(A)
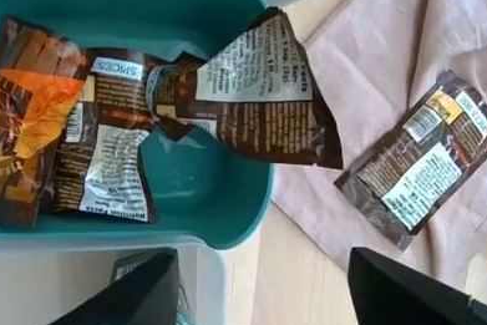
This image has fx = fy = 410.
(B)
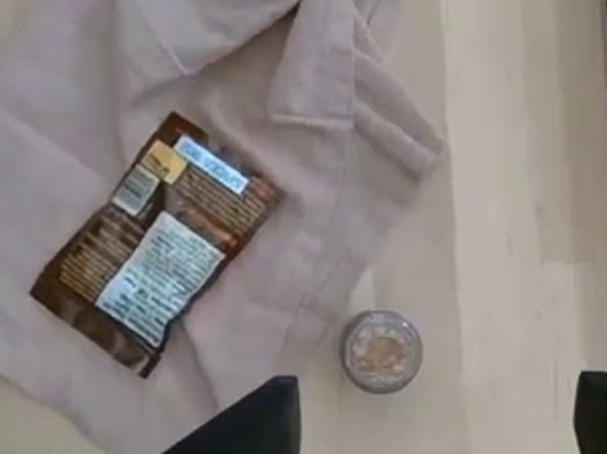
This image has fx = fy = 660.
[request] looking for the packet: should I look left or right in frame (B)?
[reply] left
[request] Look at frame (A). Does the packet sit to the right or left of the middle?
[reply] right
